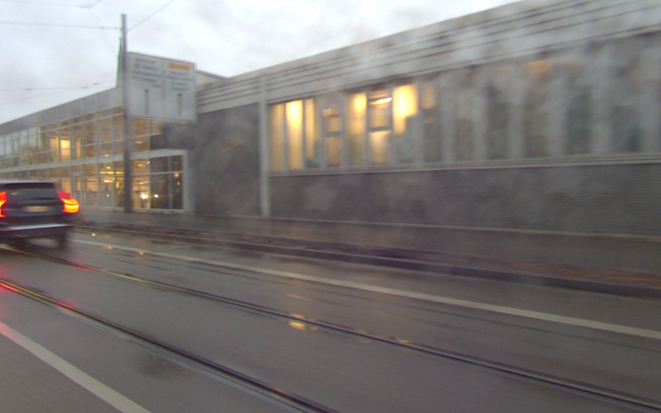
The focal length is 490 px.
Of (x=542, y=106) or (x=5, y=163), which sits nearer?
(x=542, y=106)

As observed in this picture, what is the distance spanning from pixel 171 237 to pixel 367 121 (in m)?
7.02

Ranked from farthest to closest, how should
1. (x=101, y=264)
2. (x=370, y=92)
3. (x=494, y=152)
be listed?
(x=370, y=92), (x=494, y=152), (x=101, y=264)

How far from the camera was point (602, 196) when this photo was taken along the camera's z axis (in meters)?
11.2

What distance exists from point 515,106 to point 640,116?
2.90 meters

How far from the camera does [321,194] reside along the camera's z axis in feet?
58.1

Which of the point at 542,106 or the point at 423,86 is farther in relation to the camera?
the point at 423,86

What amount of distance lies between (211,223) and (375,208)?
714cm

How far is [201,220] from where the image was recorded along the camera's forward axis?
21022 millimetres

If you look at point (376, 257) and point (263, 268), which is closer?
point (376, 257)

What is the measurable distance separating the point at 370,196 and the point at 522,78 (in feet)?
19.5

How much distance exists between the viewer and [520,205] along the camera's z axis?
12.6 m

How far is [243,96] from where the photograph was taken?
68.0 feet

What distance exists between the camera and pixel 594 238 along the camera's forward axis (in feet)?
37.0

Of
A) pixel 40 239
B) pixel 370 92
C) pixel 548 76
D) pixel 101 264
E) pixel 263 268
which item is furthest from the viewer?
pixel 263 268

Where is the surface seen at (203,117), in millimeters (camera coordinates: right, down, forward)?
(-5819, -3997, 22774)

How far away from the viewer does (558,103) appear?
1183 cm

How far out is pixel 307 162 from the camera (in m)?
18.3

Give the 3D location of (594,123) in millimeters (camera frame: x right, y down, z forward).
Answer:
(6266, -1923, 11311)

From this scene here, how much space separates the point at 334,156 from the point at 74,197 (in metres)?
8.39

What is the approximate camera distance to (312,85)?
58.3 feet

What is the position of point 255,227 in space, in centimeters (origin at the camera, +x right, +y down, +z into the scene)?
(-256, 68, 1729)

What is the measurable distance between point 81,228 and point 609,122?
12.5 metres
